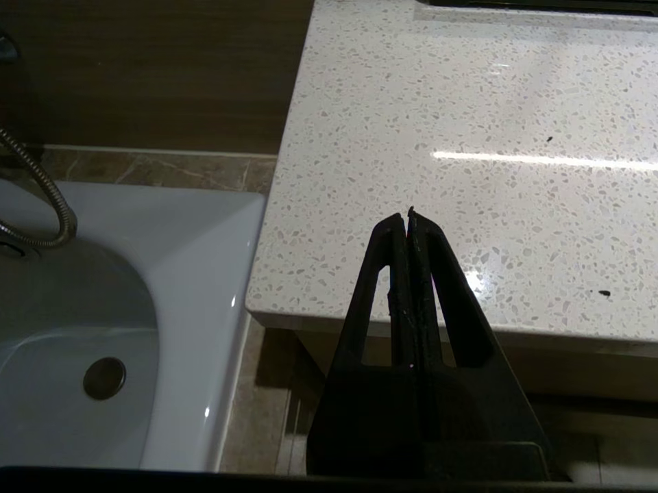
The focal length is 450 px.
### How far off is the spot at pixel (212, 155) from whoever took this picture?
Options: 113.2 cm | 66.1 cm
66.1 cm

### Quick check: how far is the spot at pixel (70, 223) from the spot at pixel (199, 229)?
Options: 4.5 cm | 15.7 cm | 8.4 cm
15.7 cm

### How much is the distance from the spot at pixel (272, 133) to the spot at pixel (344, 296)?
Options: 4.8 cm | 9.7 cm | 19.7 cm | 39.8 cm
39.8 cm

